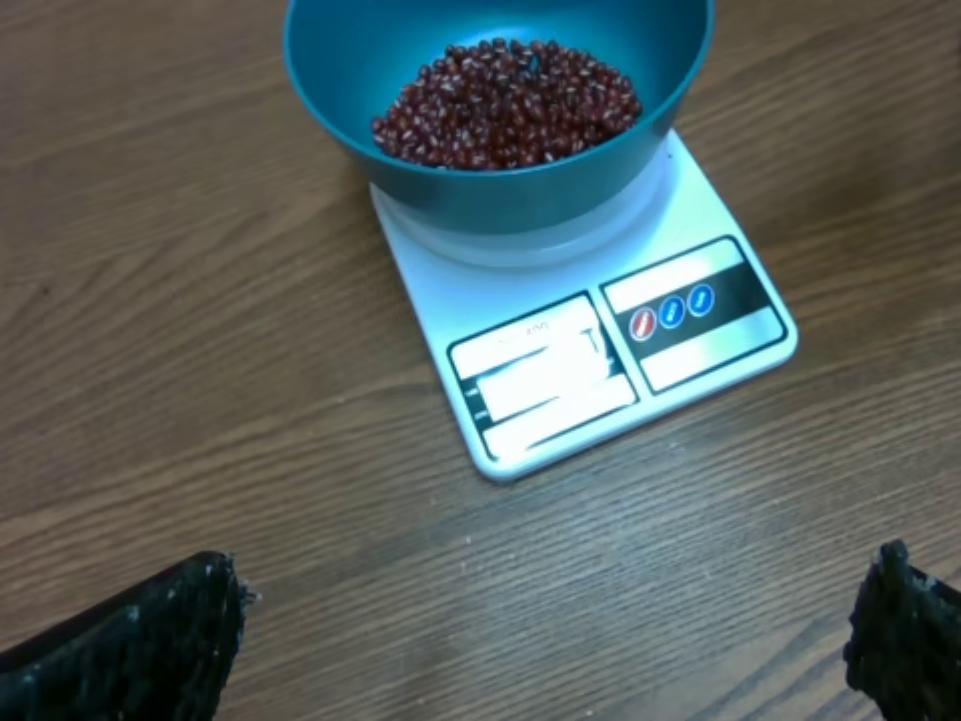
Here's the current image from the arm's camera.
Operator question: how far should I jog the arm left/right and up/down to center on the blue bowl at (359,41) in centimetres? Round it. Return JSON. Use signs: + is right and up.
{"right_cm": -9, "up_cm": 7}

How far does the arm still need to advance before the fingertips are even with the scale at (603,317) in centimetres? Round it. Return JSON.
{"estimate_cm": 20}

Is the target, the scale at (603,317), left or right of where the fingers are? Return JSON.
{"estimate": "right"}

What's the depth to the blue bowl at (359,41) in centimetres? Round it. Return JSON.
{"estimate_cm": 29}

